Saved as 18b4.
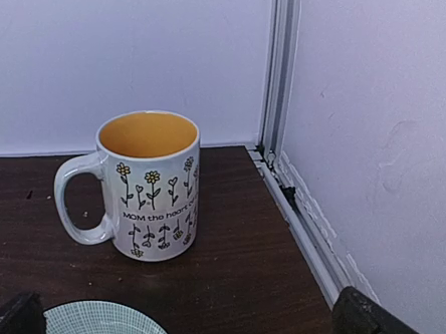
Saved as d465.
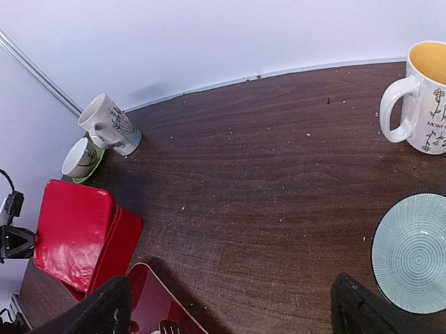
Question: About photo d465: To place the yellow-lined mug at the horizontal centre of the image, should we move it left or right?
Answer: left

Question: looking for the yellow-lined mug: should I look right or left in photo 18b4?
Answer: left

